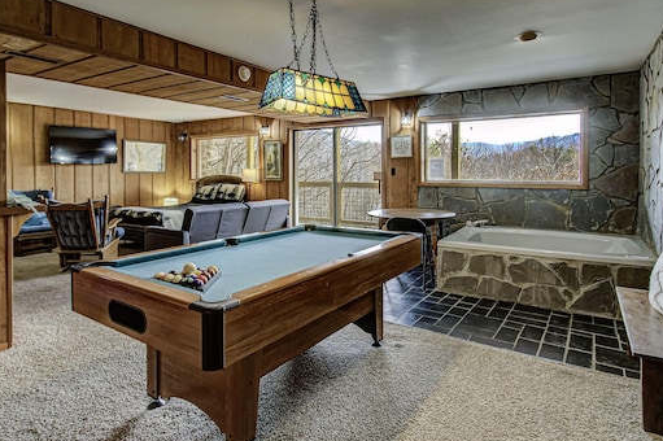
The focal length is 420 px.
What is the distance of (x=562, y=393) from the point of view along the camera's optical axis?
2.42 m

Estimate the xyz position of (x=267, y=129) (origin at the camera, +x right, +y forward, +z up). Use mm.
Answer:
(-1257, 8153, 1799)

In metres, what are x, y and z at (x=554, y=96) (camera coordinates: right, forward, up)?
(2.86, 5.46, 1.59)

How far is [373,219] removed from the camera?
24.5 ft

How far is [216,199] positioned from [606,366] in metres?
7.26

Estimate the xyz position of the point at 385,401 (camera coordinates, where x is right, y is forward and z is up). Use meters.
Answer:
(0.29, 2.30, -0.99)

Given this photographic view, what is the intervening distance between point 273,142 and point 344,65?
11.9ft

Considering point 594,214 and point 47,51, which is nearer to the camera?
point 47,51

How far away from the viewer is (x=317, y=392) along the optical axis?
7.84ft

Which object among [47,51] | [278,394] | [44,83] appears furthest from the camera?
[44,83]

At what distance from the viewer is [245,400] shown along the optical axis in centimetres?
187

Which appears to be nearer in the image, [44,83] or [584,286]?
[584,286]

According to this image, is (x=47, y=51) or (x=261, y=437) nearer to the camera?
(x=261, y=437)

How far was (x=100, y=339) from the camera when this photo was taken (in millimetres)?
3118

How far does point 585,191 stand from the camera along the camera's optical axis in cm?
534

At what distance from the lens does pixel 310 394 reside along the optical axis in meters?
2.36

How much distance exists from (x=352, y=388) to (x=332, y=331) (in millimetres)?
337

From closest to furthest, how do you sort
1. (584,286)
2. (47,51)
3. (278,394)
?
(278,394), (47,51), (584,286)

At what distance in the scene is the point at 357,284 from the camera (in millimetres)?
2223

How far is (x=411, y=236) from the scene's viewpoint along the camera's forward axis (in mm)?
3020

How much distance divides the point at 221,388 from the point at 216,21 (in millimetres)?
2774

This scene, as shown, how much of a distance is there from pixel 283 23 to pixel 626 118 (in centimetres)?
427

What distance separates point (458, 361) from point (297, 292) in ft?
5.18
